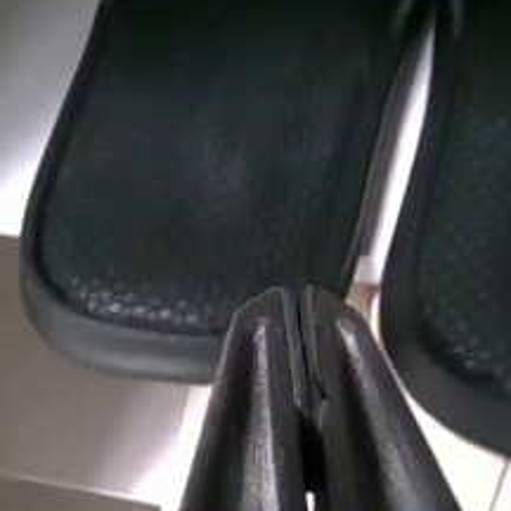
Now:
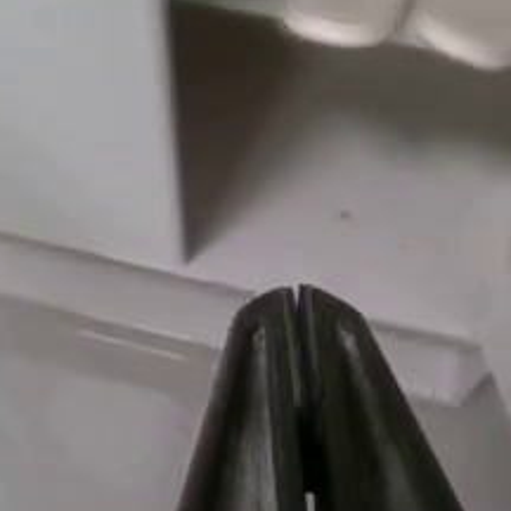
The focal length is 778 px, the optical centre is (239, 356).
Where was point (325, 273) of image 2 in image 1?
out of view
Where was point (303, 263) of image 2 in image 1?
out of view
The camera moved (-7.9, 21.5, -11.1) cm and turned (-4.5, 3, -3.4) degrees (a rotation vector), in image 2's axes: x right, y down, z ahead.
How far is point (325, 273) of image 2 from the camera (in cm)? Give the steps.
Same point in image 1: out of view, so can't triangulate
Depth ≈ 68.7 cm
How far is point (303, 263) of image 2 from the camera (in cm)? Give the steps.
Same point in image 1: out of view, so can't triangulate
Depth ≈ 69.1 cm
